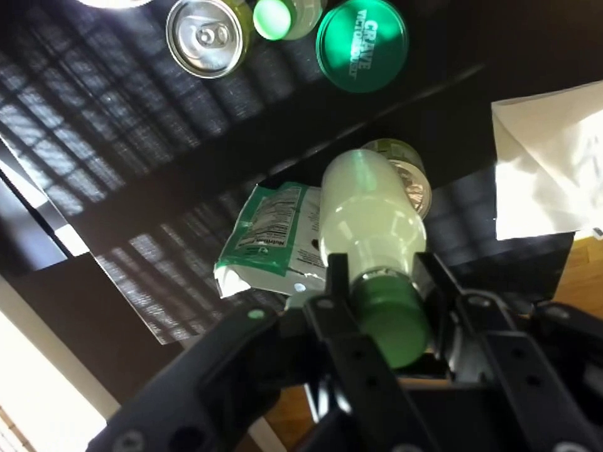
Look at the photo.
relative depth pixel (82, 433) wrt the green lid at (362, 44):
68.0 centimeters
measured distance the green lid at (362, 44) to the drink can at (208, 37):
18.0 centimeters
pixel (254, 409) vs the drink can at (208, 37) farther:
the drink can at (208, 37)
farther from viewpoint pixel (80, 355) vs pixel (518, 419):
pixel (80, 355)
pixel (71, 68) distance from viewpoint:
49.1 centimeters
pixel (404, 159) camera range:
44.8 centimeters
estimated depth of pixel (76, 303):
111.3 centimeters
